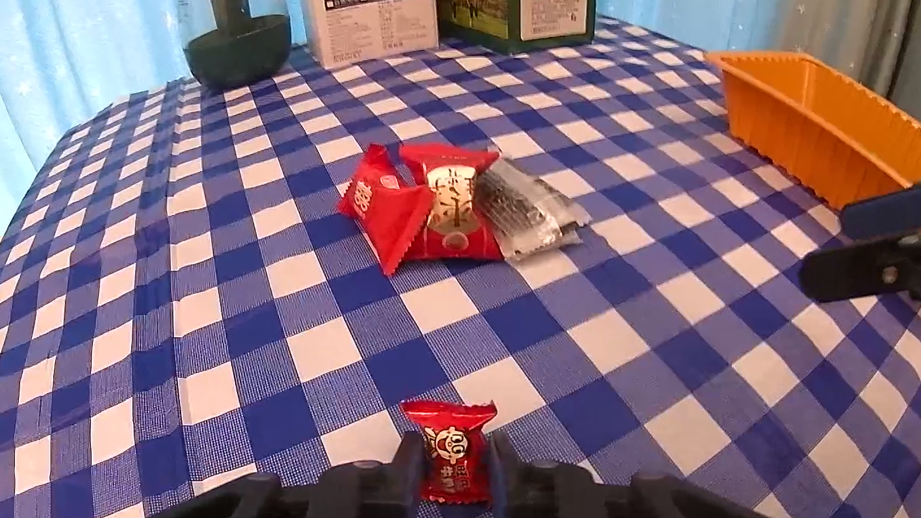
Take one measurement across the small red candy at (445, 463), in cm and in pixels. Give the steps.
True size ≈ 3.2 cm
Opposite edges: (444, 503), (448, 403)
Size in pixels = sqrt((448 - 444)^2 + (503 - 403)^2) = 100 px
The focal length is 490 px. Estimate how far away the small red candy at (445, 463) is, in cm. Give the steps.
Depth = focal length * true size / size in pixels = 490 * 3.2 / 100 = 15.7 cm
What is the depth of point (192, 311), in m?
0.224
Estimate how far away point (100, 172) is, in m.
0.344
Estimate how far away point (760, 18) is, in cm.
78.9
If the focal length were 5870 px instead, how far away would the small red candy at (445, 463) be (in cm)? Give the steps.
Depth = focal length * true size / size in pixels = 5870 * 3.2 / 100 = 187.8 cm
